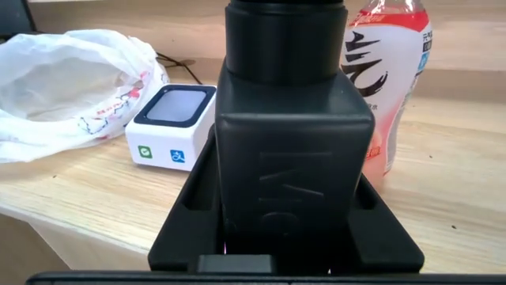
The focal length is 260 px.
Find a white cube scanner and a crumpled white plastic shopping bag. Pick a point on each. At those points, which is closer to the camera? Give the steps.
White cube scanner: pixel (171, 127), depth ≈ 30.3 cm
Crumpled white plastic shopping bag: pixel (71, 75), depth ≈ 53.0 cm
Comparison: 30.3 < 53.0
Closer to the camera: white cube scanner
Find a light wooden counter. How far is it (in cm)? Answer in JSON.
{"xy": [443, 206], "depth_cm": 26.4}
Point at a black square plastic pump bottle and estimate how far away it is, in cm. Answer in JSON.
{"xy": [288, 142], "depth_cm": 5.8}
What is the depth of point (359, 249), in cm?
6.7
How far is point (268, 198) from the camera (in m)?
0.066
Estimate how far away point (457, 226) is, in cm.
24.6
